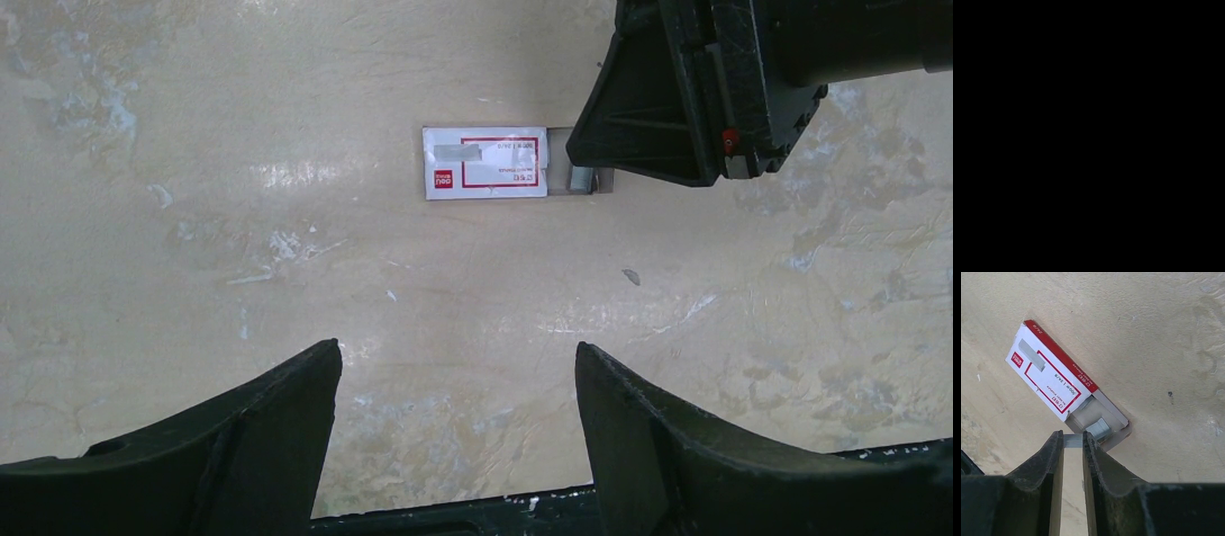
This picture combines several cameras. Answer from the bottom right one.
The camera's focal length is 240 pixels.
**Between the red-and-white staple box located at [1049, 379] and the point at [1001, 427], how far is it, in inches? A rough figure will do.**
4 in

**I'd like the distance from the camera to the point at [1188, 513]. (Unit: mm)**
31 mm

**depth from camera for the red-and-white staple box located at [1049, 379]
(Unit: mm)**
170 mm

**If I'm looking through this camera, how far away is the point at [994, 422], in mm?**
249 mm

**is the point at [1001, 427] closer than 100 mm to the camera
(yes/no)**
no

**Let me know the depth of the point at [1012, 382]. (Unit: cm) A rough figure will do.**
21 cm

